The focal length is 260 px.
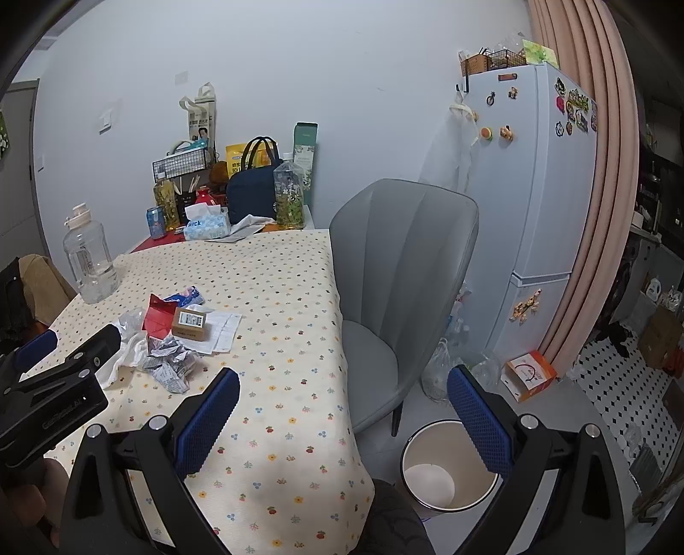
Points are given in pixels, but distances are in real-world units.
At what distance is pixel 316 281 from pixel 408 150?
0.936 metres

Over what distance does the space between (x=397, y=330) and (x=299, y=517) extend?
0.613 meters

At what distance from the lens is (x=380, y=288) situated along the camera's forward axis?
78.0 centimetres

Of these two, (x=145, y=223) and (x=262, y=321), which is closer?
(x=262, y=321)

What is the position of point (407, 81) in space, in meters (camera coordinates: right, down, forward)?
(0.298, -0.968, 0.884)

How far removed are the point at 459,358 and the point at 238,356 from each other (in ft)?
3.238

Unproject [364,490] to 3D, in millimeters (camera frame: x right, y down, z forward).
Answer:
(22, 196, 206)

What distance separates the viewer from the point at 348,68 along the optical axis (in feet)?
2.734

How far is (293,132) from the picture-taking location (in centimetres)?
96.6

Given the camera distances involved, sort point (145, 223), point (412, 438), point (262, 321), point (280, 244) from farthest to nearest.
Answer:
1. point (145, 223)
2. point (280, 244)
3. point (412, 438)
4. point (262, 321)

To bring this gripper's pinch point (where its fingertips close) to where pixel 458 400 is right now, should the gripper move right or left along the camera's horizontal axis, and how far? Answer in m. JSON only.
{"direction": "right", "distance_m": 0.047}

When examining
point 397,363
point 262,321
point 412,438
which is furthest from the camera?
point 397,363

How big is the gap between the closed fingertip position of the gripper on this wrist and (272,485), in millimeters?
158

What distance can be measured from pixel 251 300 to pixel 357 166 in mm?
904

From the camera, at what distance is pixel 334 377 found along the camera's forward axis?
302mm

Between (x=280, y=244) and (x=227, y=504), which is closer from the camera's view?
(x=227, y=504)

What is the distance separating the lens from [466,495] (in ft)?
1.600

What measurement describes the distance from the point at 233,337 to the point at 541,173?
1.008 meters

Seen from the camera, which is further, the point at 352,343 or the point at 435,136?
the point at 435,136

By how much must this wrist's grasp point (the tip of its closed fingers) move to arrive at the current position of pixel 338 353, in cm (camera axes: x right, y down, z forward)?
(-0.5, 4.5, 22.0)

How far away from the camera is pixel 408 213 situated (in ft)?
2.280

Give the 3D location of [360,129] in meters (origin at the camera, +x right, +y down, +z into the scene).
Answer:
(0.082, -0.723, 0.998)

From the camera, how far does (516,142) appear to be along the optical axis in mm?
705

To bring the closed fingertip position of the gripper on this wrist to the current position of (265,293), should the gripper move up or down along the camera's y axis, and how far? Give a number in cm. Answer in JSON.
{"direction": "up", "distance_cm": 3.6}

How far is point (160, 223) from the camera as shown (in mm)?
746

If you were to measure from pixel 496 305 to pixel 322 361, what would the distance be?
969mm

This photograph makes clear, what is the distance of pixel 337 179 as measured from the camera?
3.634 feet
